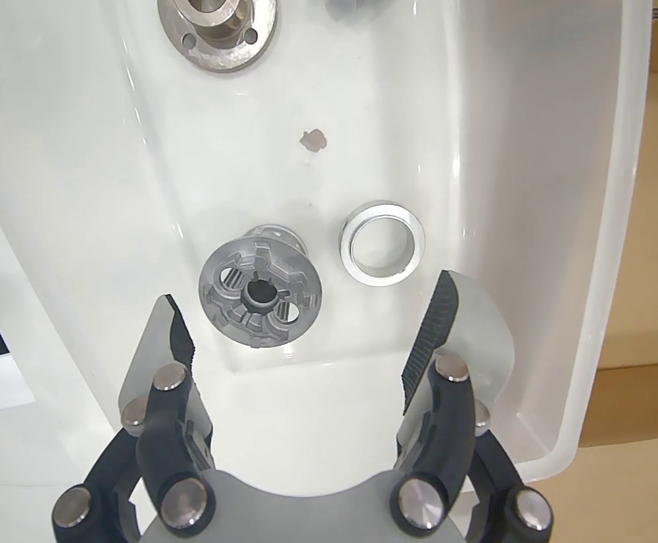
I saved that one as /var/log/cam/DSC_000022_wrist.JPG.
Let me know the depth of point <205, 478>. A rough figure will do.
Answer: 6 centimetres
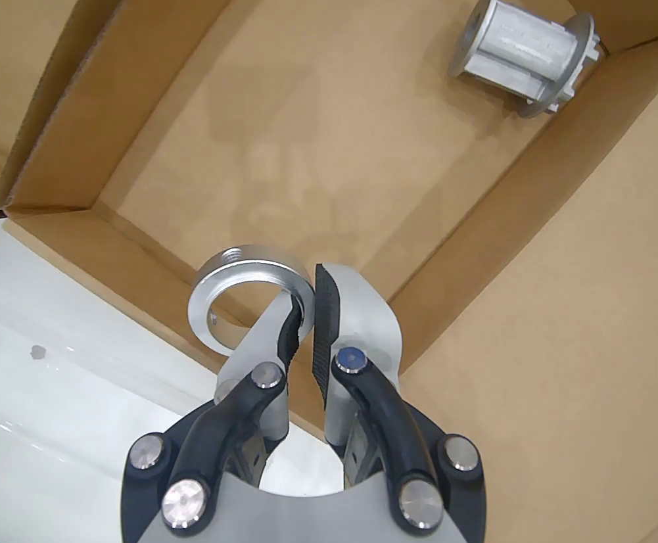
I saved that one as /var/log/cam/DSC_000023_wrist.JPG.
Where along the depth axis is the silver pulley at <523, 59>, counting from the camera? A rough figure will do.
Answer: 16 centimetres
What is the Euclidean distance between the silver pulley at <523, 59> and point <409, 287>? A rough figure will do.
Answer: 15 centimetres
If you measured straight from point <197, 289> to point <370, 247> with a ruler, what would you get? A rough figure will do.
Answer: 14 centimetres
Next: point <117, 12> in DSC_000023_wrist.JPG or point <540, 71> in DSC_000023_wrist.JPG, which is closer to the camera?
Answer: Point <117, 12> in DSC_000023_wrist.JPG
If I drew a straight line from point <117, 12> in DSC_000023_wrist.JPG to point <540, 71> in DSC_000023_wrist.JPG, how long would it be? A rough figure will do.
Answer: 20 centimetres
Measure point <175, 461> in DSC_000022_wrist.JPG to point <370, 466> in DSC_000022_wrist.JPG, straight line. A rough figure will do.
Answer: 26 centimetres
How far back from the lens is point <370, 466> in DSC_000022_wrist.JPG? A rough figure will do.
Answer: 27 centimetres
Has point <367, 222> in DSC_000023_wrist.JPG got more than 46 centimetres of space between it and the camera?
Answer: No
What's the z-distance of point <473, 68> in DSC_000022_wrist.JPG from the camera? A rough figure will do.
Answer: 16 centimetres
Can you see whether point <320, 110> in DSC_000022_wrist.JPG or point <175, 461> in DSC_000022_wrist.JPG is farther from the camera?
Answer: Point <320, 110> in DSC_000022_wrist.JPG
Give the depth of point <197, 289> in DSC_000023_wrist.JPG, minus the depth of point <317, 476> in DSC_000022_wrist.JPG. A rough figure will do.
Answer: -16 centimetres
